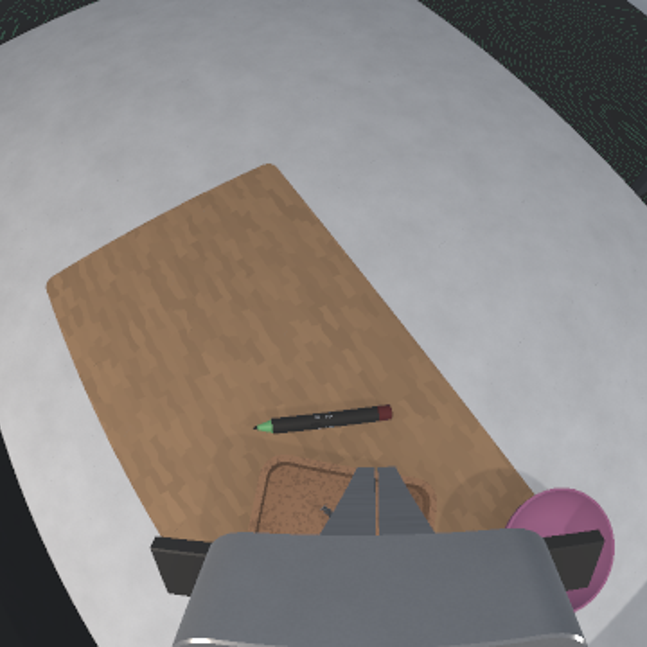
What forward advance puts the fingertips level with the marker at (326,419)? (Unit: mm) 269 mm
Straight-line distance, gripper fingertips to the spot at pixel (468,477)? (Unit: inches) 13.3 in
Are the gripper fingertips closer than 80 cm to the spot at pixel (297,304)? yes
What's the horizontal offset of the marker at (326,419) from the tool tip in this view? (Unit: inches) 1.8 in to the left
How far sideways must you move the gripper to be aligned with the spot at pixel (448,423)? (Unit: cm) 8.0 cm to the right
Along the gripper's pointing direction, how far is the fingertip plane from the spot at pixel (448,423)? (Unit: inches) 11.7 in
